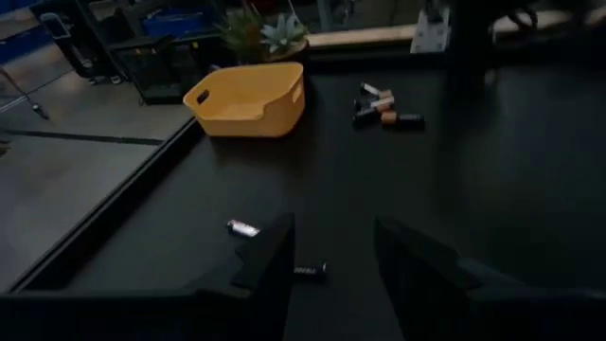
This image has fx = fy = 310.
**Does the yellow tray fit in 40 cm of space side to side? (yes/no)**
Yes.

